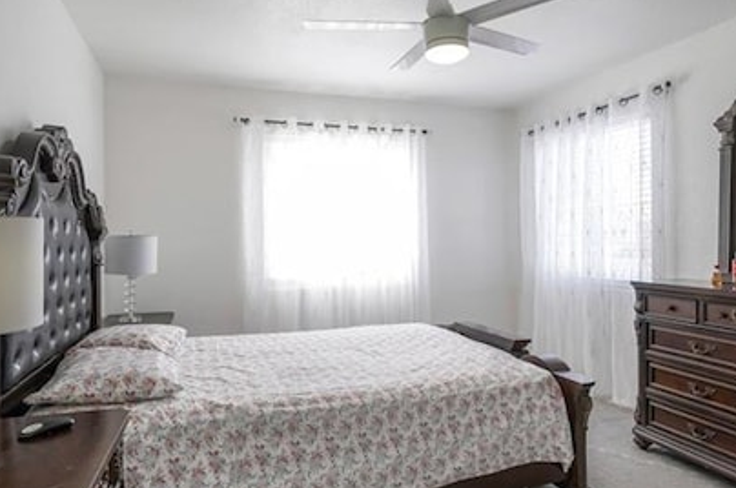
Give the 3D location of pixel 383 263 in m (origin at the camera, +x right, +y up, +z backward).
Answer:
(0.16, -0.18, -4.95)

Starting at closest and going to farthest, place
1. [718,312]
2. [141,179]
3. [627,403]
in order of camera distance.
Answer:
[718,312] → [627,403] → [141,179]

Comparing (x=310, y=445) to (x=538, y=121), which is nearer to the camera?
(x=310, y=445)

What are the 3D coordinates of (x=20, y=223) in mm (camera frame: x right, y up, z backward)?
(-800, 47, -1352)

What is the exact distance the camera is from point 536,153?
494 cm

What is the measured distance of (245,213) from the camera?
15.3ft

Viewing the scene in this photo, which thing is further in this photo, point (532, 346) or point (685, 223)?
point (532, 346)

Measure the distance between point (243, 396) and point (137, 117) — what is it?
10.3 feet

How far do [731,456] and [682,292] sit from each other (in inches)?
34.7

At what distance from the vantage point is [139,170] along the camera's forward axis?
4.56 metres

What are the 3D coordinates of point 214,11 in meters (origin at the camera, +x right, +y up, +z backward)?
(-0.86, 1.33, -3.23)

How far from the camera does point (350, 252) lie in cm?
486

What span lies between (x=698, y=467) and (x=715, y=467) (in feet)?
0.75

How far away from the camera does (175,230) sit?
4627 millimetres

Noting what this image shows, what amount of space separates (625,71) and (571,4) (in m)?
1.28

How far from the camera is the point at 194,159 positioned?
4.66 meters

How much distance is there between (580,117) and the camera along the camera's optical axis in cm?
433

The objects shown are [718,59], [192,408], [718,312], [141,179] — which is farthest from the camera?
[141,179]

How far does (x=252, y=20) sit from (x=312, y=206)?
5.86ft

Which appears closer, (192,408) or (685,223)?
(192,408)

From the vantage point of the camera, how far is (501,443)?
2367 mm

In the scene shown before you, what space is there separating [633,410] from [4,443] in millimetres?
3796

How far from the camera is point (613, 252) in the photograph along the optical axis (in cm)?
401
